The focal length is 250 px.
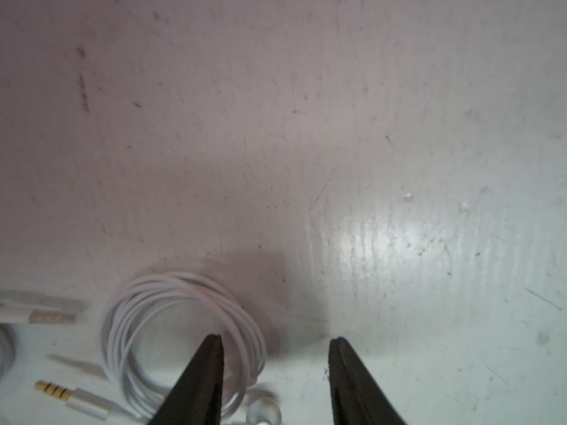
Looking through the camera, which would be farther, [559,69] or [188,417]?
[559,69]

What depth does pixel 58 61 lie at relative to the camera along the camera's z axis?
0.076 meters

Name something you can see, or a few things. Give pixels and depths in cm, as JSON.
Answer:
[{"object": "metal earbud", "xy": [264, 411], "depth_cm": 11.4}, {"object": "jack plug", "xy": [53, 391], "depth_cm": 10.5}, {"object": "white coil", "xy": [187, 279], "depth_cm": 9.6}]

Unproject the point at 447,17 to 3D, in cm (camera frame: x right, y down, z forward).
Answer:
(5.0, -5.6, 7.6)

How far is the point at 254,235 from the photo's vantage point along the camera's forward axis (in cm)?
9.2

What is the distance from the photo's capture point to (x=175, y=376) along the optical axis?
10.8 centimetres

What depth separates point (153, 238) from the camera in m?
0.092

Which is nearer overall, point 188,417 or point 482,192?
point 188,417

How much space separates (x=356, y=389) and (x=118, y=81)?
11.2cm

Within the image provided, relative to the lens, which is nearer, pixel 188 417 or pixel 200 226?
pixel 188 417

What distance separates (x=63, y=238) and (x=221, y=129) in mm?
70

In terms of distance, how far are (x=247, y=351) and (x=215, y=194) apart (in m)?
0.062

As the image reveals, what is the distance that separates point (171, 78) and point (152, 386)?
0.383ft

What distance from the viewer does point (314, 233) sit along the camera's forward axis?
0.093 meters

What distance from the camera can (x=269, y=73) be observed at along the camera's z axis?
7.9 cm

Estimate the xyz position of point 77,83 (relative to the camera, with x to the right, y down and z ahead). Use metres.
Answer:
(-0.065, -0.038, 0.078)

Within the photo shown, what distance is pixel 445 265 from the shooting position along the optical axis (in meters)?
0.098

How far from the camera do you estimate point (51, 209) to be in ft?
0.288
